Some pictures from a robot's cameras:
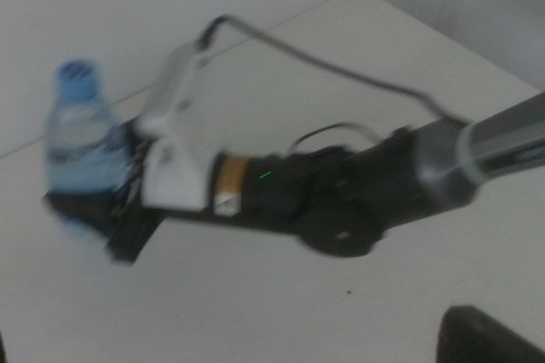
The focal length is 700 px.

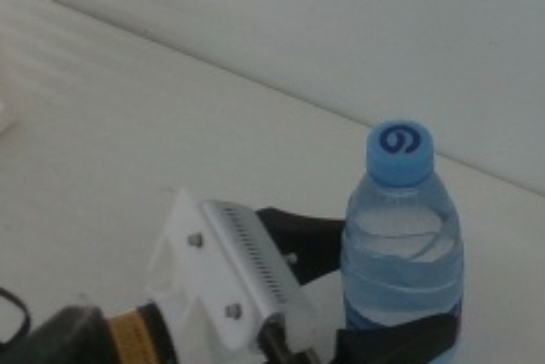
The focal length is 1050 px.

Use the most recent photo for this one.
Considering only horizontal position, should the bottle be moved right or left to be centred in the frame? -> Left.
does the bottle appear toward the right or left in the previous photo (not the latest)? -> Left.
